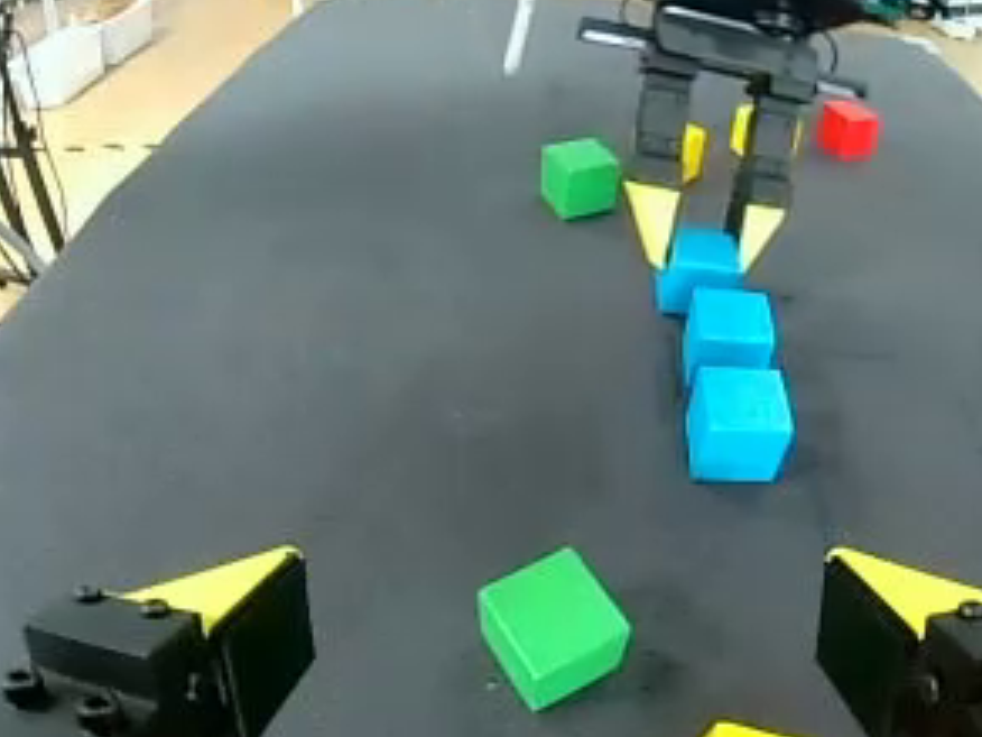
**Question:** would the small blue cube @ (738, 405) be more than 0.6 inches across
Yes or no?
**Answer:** yes

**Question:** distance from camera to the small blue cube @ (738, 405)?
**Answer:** about 23.6 centimeters

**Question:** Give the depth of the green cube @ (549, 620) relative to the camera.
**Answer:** about 17.0 centimeters

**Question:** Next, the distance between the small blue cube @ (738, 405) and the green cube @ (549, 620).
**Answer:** about 10.2 centimeters

